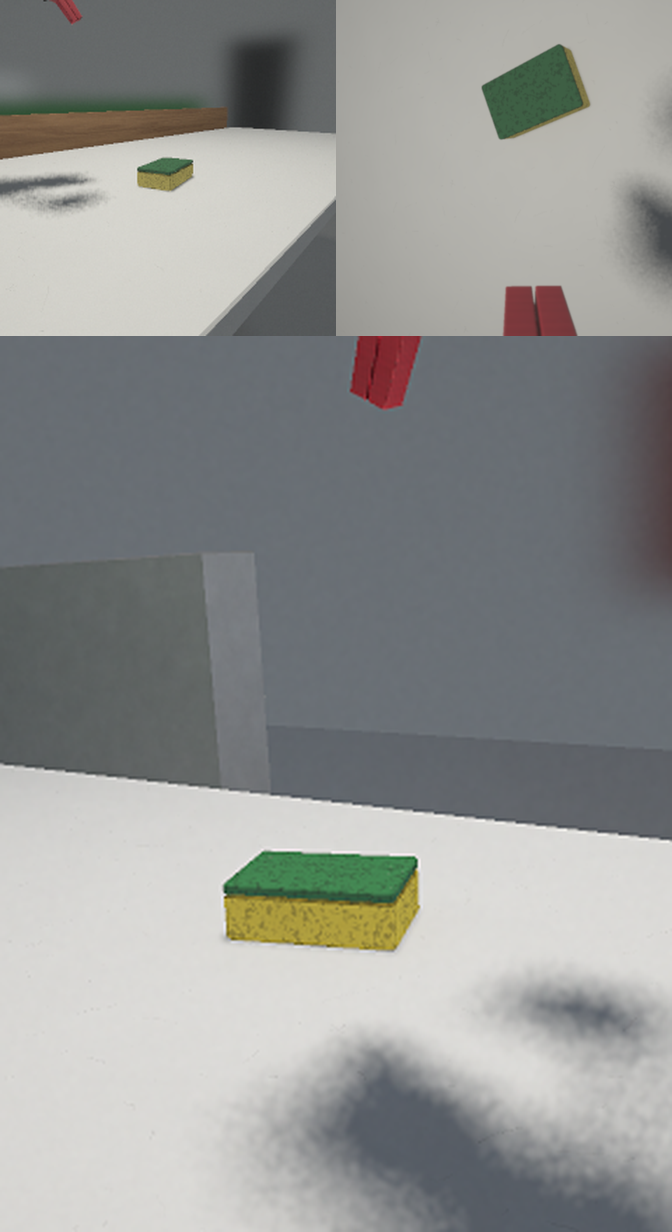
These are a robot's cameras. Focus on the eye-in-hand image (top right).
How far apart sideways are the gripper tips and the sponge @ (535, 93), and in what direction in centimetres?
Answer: 2.7 centimetres to the right
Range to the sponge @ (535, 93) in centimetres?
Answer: 34.5 centimetres
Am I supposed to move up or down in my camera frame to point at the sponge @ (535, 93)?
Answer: up
